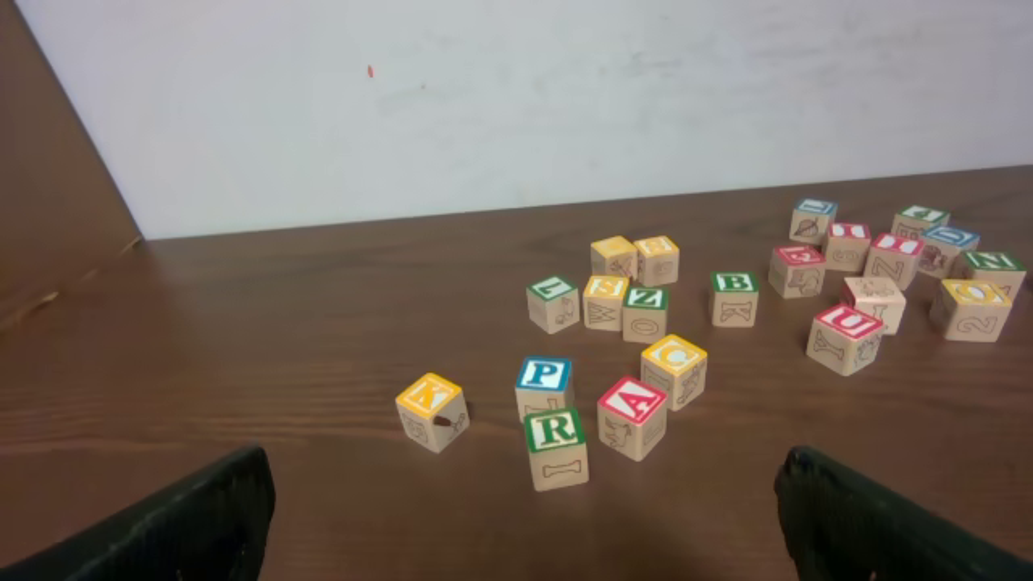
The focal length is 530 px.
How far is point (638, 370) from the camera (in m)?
0.356
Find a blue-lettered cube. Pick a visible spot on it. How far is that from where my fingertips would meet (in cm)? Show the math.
Where the fingertips would meet: pixel (515, 476), depth ~ 9.5 cm
Blue-lettered cube: pixel (546, 372), depth ~ 31.9 cm
Ahead = object depth - fingertip depth = 31.9 - 9.5 = 22.4 cm
Right of the fingertips ~ 1.6 cm
Down from the fingertips ~ 1.5 cm
Distance = sqrt(ahead**2 + right**2 + down**2) = sqrt(22.4**2 + 1.6**2 + 1.5**2) = 22.5 cm
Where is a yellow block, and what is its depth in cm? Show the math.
Pixel: (431, 392)
Edges: (410, 410), (446, 380)
Apparent size = sqrt((446 - 410)**2 + (410 - 380)**2) = 47 px
Physical size ~ 2.8 cm
Distance = focal length * physical size / apparent size = 530 * 2.8 / 47 = 31.6 cm
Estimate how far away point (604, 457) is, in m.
0.297
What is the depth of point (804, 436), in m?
0.294
